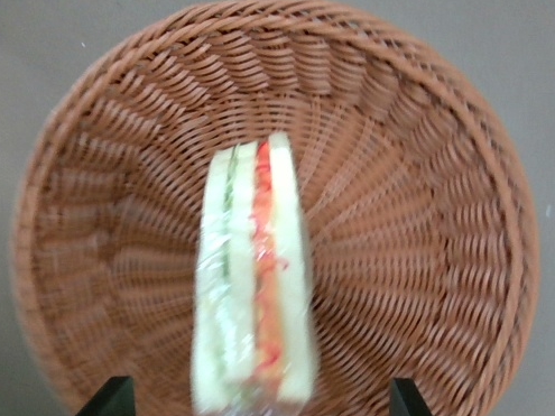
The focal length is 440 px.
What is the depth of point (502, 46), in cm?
26.9
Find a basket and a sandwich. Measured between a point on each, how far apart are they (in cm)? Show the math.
Basket: pixel (441, 196), depth ≈ 26.6 cm
Sandwich: pixel (252, 323), depth ≈ 18.4 cm
Difference across the image ≈ 12.4 cm
Depth difference = 26.6 − 18.4 = 8.2 cm
Distance = √(difference across the image² + depth difference²) = √(12.4² + 8.2²) = 14.9 cm
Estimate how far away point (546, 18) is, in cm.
26.5
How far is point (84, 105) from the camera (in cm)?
22.8
